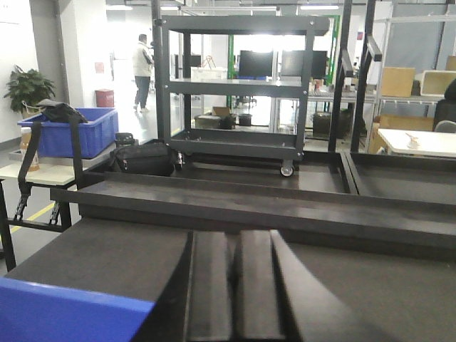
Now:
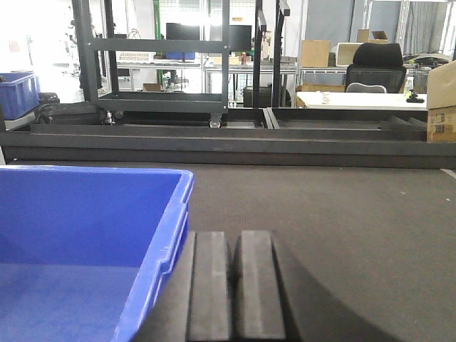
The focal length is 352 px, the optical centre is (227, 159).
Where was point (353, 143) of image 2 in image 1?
out of view
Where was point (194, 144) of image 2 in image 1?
[268, 219]
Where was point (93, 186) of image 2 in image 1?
hidden
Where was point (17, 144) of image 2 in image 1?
[91, 203]
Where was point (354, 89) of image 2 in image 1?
[445, 128]
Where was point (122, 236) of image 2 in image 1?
out of view
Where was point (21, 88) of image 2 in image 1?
[100, 128]
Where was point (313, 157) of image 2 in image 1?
[412, 247]
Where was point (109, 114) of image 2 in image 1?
[180, 155]
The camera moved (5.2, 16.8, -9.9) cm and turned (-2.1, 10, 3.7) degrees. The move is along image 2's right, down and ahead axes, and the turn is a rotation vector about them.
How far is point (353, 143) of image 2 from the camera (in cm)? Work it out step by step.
In image 1: out of view, so can't triangulate
Estimated depth: about 104.0 cm
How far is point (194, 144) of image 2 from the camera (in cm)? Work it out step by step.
In image 1: (268, 219)
Lens distortion: small
With the camera's turn undone = (268, 219) rotated by (2.1, -10, -3.7) degrees = (210, 205)
Parallax in y = 205 - 144 = 61 px
Pixels from centre = 205 - 159 = 46 px
Depth = (focal length * move down - pixels from centre * move ahead) / parallax = (352 * 16.8 - 46 * (-9.9)) / 61 = (5913.6 - (-455.4)) / 61 = 6369 / 61 = 104.4 cm
